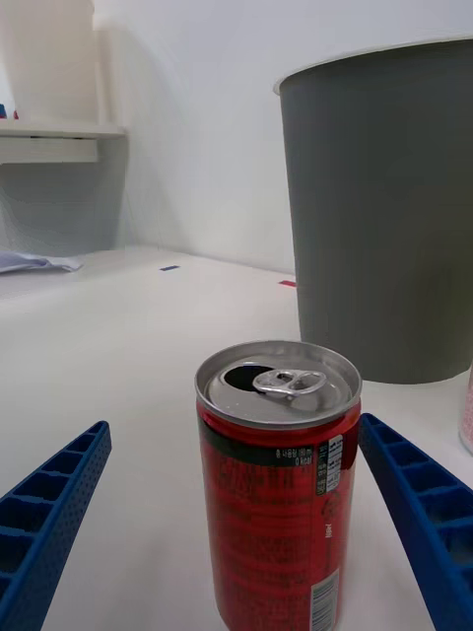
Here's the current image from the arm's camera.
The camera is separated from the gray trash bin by 24.1 cm.
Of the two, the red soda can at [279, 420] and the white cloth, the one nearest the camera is the red soda can.
